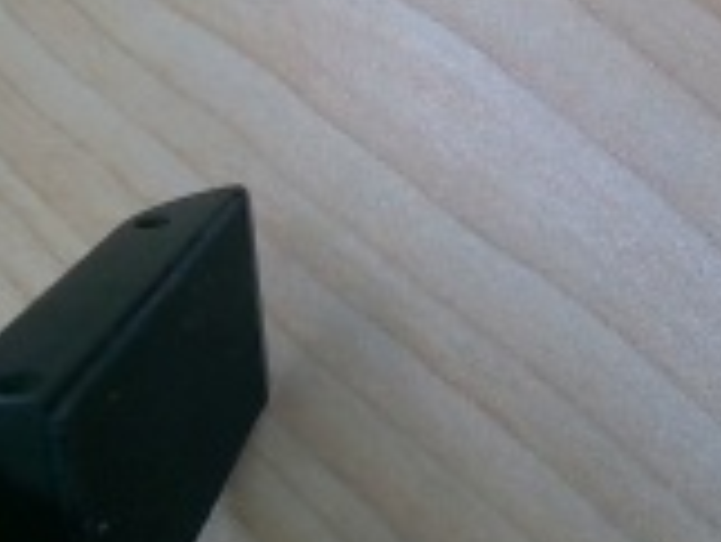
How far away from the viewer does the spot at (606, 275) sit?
Looks like 10.7 centimetres.
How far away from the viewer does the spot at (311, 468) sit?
Looks like 10.4 centimetres.
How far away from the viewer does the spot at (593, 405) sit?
Looks like 10.2 centimetres.
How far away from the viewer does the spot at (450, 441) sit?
Looks like 10.3 centimetres.
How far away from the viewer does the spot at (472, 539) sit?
Looks like 9.9 centimetres.
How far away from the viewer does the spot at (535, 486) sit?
Looks like 9.9 centimetres.
